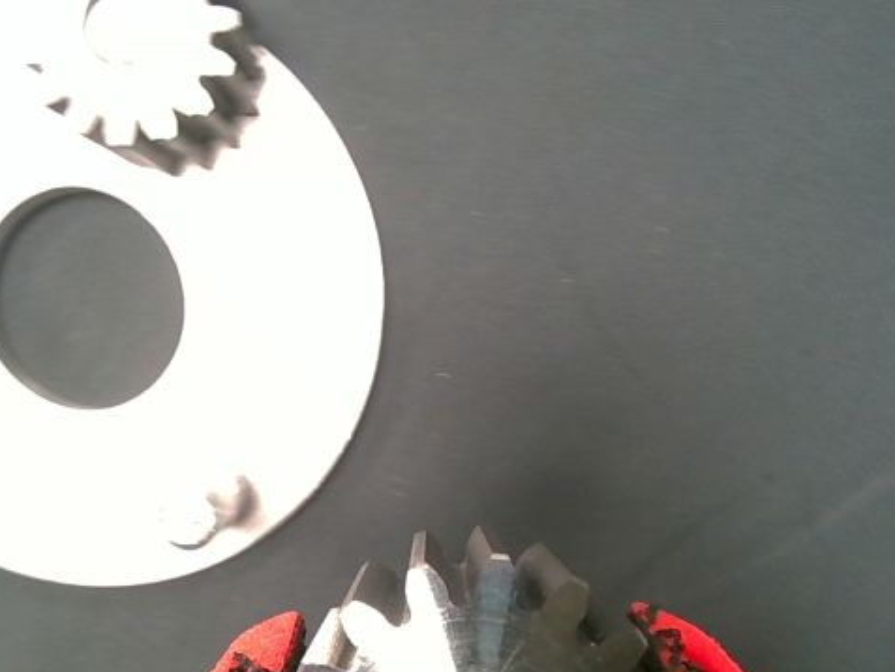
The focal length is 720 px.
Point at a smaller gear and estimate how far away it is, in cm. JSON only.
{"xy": [156, 79], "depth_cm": 13.1}
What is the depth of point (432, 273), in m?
0.17
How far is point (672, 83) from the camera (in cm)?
16.0
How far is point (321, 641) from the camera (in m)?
0.08
